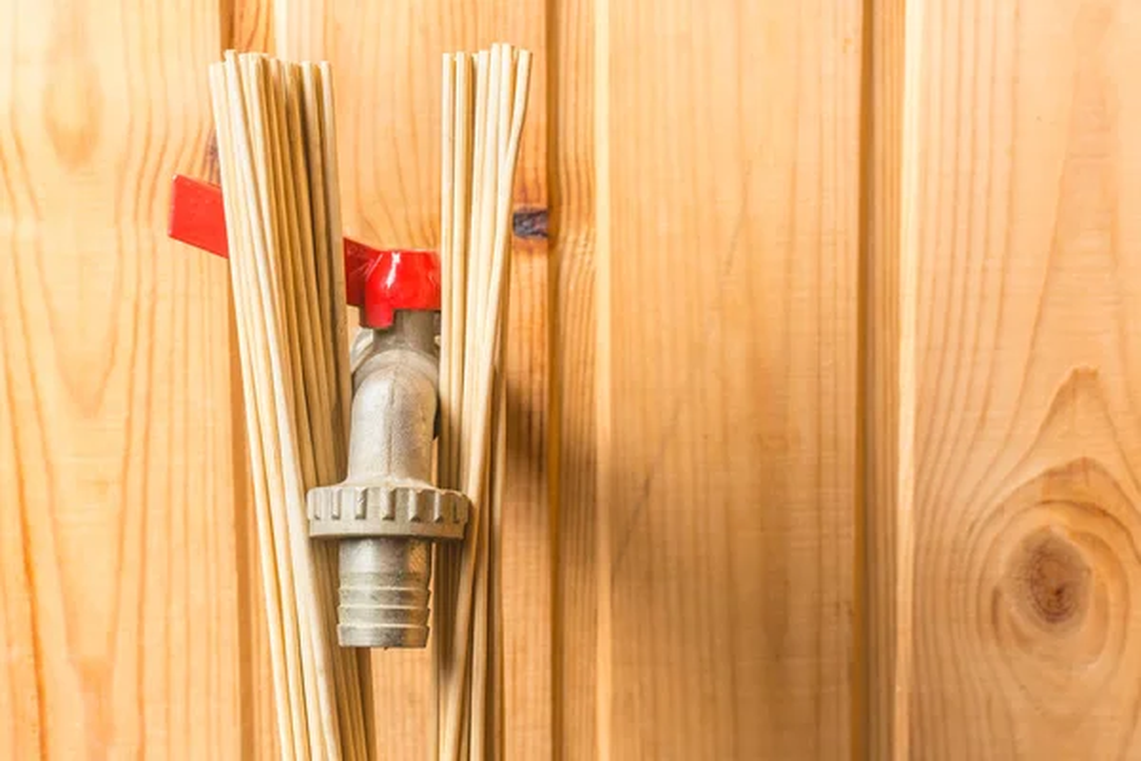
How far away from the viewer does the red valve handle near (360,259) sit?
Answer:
It's about 47.9 cm away.
